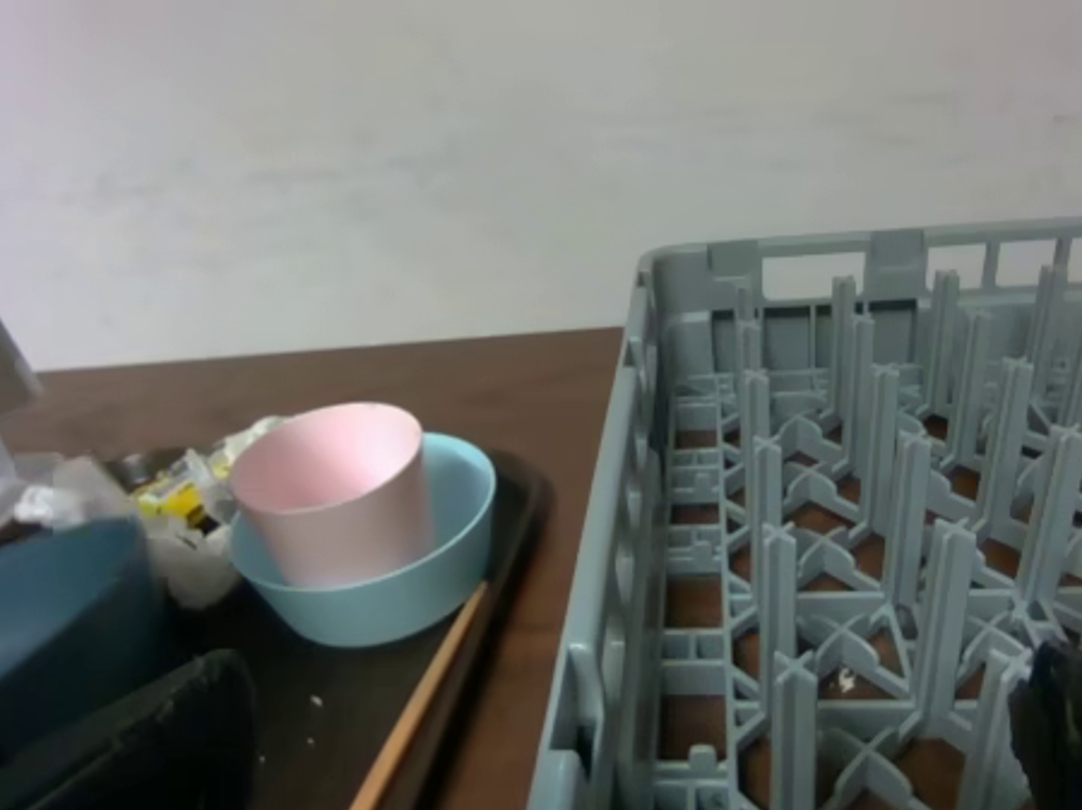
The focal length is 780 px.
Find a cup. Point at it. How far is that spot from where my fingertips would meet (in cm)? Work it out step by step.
Where the fingertips would meet: at (621, 715), depth ≈ 9.5 cm
Cup: at (328, 479), depth ≈ 34.0 cm
Ahead = object depth - fingertip depth = 34.0 - 9.5 = 24.5 cm
Right of the fingertips ≈ -12.8 cm
Down from the fingertips ≈ -1.3 cm
Distance = √(ahead² + right² + down²) = √(24.5² + (-12.8)² + (-1.3)²) = 27.7 cm
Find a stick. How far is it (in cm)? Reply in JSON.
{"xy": [366, 803], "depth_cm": 26.4}
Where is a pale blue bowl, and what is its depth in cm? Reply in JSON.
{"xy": [376, 611], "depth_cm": 31.2}
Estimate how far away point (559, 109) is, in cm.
55.1
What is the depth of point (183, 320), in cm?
64.5
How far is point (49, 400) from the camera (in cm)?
61.5
